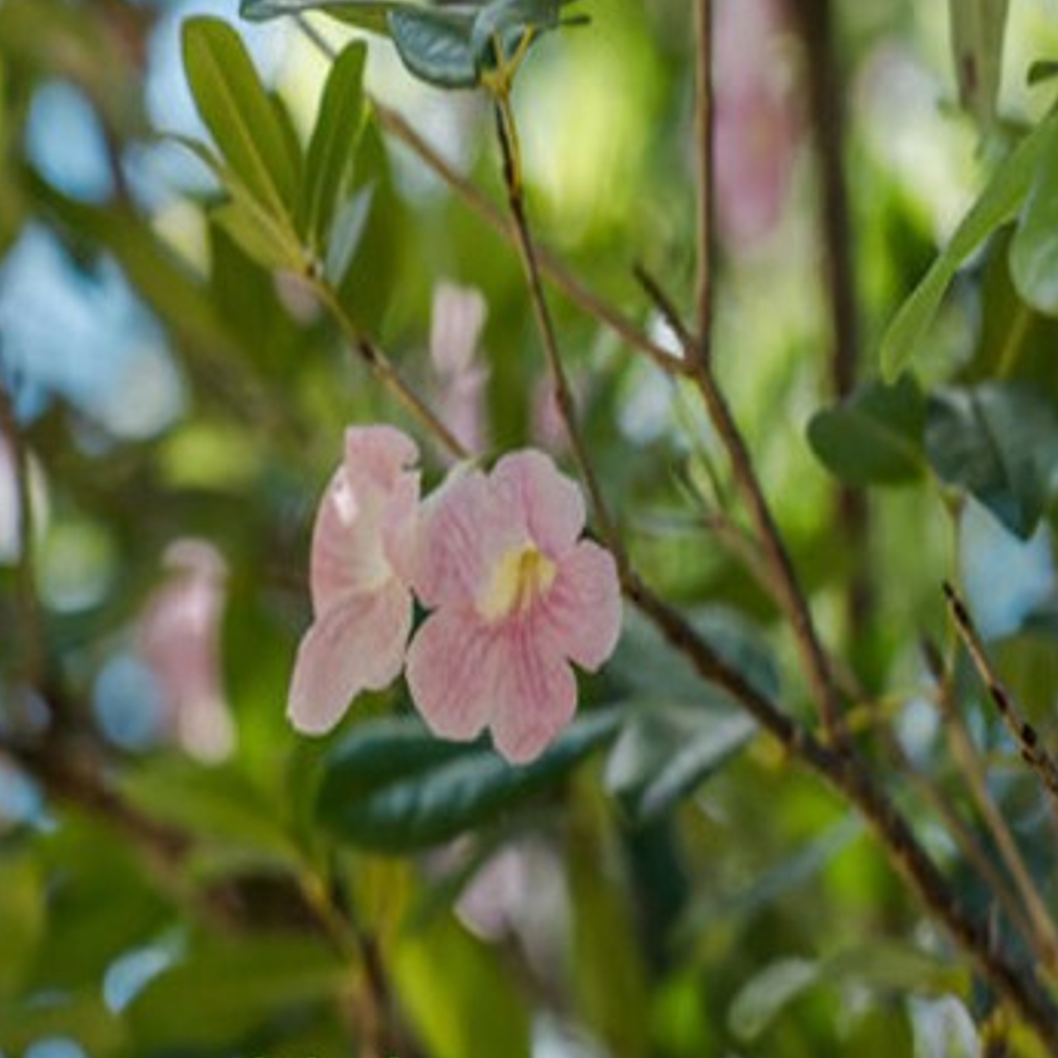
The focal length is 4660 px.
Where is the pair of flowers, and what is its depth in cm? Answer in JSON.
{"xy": [464, 587], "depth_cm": 122.0}
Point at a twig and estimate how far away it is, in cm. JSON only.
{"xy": [759, 507], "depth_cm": 128.3}
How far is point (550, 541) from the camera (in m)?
1.216
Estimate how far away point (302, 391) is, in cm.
184.3
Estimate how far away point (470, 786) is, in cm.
144.7
